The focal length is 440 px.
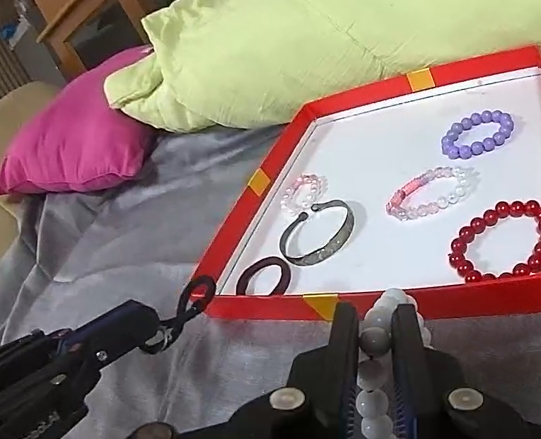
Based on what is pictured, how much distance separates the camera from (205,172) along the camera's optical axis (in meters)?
0.613

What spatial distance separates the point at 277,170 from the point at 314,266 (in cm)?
15.5

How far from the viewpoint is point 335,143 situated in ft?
1.417

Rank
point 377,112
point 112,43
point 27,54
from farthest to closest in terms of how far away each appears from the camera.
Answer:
1. point 27,54
2. point 112,43
3. point 377,112

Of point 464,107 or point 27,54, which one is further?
point 27,54

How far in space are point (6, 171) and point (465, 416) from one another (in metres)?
0.927

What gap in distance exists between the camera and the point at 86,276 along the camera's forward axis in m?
0.595

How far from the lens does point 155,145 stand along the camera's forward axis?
29.85 inches

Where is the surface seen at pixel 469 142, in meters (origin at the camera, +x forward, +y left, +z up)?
(0.309, -0.153, 0.060)

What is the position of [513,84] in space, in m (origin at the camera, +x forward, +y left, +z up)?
(0.333, -0.214, 0.123)

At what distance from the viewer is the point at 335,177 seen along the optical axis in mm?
384

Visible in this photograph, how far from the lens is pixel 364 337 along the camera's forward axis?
0.122m

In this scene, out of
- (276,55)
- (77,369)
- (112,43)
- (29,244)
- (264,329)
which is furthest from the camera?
(112,43)

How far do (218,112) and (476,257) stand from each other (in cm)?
41.5

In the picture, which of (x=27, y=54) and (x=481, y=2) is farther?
(x=27, y=54)

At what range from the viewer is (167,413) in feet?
0.944

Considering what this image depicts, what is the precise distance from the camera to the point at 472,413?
68mm

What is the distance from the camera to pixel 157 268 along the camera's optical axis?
47.1 cm

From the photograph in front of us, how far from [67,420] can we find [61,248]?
2.209ft

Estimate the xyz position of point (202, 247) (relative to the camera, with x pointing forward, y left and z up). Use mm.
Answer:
(444, 70, -29)

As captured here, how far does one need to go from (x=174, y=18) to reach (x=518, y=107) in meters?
0.546

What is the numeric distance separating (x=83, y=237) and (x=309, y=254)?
59.8 centimetres

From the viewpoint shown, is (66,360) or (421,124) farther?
(421,124)
